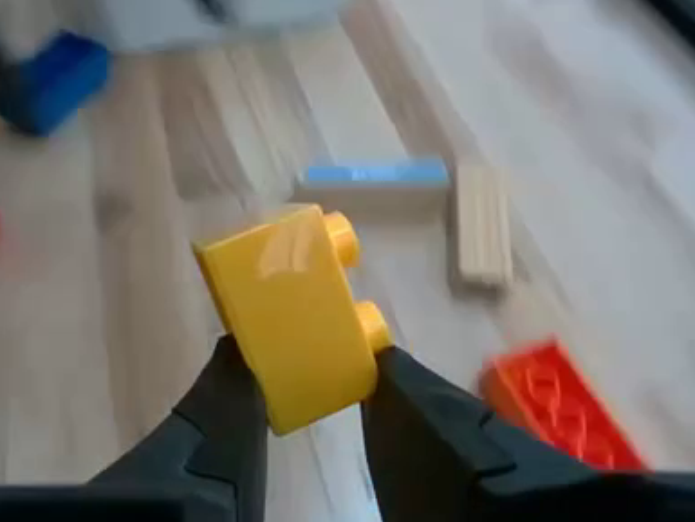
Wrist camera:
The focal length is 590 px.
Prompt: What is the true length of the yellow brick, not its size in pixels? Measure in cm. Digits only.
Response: 3.2

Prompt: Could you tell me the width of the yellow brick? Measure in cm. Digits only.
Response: 1.9

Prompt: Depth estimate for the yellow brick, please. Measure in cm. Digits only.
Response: 8.8

